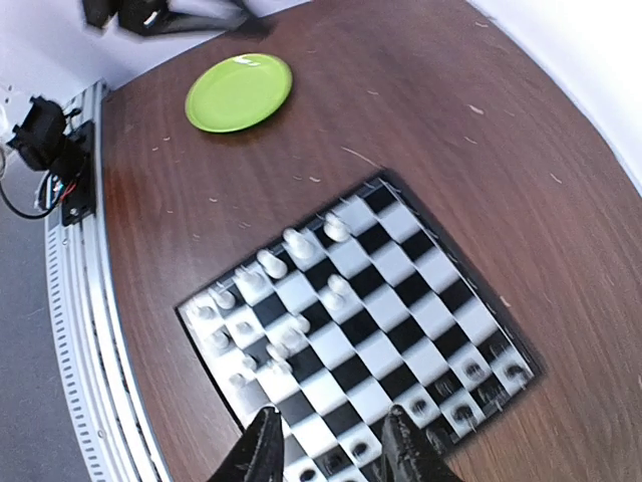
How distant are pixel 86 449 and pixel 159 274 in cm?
25.9

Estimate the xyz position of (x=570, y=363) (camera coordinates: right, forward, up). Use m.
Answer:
(0.264, 0.287, -0.135)

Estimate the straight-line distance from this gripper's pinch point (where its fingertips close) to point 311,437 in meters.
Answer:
0.232

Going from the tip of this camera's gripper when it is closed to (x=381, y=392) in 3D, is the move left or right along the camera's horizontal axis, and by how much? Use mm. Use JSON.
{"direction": "right", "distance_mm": 50}

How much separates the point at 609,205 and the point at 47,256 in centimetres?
80.2

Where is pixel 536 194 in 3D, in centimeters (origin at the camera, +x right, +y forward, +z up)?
(25.3, 35.5, 5.3)

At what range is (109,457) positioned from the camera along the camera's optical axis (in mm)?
297

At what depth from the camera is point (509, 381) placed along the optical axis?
27.8 centimetres

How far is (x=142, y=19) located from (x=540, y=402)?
0.456 meters

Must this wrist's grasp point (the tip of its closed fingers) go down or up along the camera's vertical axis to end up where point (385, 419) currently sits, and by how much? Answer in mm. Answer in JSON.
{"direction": "down", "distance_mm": 112}

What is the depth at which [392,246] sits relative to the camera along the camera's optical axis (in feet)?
1.105

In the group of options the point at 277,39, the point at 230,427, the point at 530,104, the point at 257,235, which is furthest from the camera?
the point at 277,39

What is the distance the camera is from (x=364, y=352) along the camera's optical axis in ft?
1.000

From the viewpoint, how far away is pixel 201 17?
0.150 meters

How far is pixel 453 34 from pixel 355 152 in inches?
11.48

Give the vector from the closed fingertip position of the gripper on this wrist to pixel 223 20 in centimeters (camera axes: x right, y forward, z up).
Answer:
(-5.6, 5.8, 17.0)

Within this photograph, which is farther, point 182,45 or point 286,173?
point 182,45

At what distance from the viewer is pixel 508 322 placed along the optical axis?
298 millimetres

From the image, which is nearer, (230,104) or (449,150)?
(449,150)

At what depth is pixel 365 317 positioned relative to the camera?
0.316 metres

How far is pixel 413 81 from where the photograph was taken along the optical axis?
428mm

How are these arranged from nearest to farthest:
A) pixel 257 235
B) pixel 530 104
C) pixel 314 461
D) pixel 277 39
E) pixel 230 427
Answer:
pixel 314 461
pixel 230 427
pixel 257 235
pixel 530 104
pixel 277 39

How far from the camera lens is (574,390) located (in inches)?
10.87

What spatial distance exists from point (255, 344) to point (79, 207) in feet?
1.124

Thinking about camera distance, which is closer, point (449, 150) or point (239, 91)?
point (449, 150)

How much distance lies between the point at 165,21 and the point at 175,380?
1.110ft

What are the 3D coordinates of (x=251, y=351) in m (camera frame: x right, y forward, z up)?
(-0.073, 0.316, -0.111)
